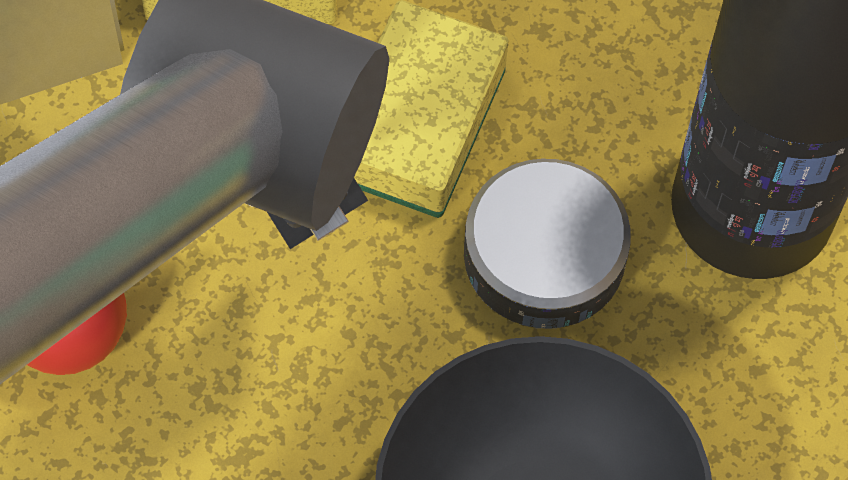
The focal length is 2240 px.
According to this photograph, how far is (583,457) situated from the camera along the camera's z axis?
112.7 cm

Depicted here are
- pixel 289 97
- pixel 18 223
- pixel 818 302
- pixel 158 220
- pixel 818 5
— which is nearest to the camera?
pixel 18 223

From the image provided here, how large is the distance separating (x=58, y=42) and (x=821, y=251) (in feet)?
1.368

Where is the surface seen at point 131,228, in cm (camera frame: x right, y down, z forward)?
(-9.4, -0.4, 72.3)

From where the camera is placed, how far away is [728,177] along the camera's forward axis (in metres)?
1.091

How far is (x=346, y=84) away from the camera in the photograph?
2.673ft

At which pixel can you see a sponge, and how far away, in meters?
(430, 106), 1.174 meters

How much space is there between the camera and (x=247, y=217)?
1.185 m

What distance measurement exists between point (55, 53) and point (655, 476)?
385mm

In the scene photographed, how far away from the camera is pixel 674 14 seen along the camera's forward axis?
1242mm

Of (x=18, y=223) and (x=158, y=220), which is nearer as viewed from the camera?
(x=18, y=223)

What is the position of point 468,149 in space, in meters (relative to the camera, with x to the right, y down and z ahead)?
(0.024, -0.048, 1.191)

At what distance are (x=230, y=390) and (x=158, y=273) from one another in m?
0.076

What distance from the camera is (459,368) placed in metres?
1.101

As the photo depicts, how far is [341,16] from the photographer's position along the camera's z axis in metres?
1.237

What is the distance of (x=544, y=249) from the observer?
3.746 ft

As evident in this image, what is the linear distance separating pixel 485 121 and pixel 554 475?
0.672 feet

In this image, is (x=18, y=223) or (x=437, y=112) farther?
(x=437, y=112)
